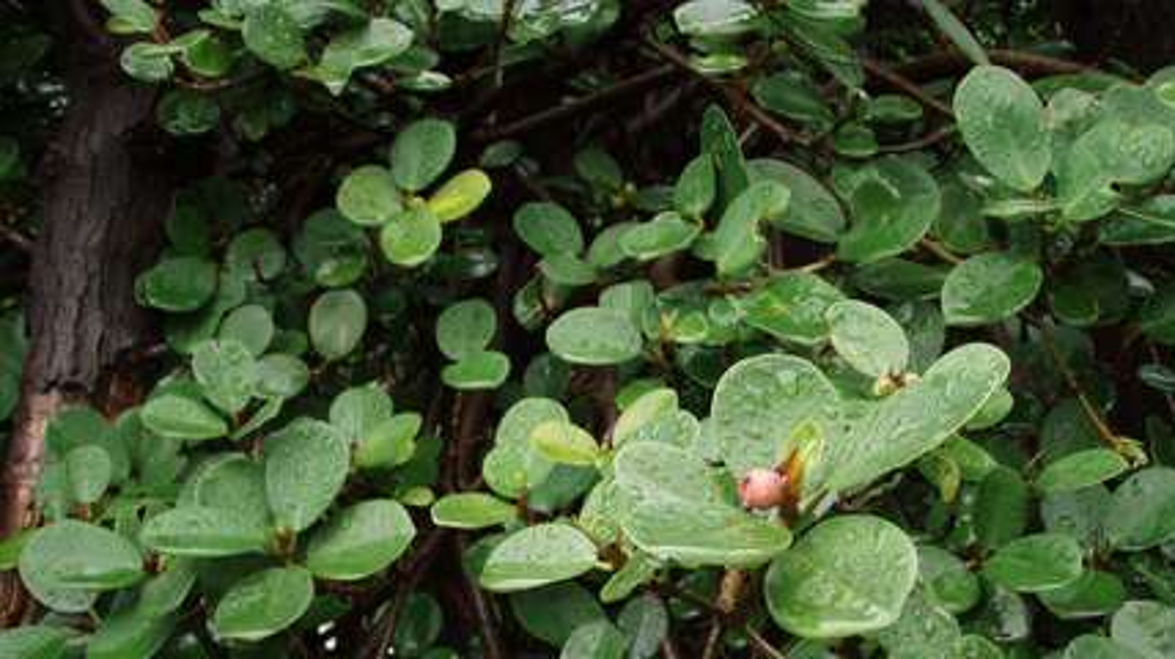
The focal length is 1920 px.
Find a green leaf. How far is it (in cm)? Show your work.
Position in the image: (918, 415)
Endpoints: (830, 479), (1006, 355)
Size in the image = sqrt((1006 - 830)^2 + (479 - 355)^2) = 215 px
True size: about 5.0 cm
Depth = focal length * true size / size in the image = 1920 * 5.0 / 215 = 44.7 cm
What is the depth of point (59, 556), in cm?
61.3
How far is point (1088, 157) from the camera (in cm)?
61.7
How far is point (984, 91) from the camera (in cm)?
61.7
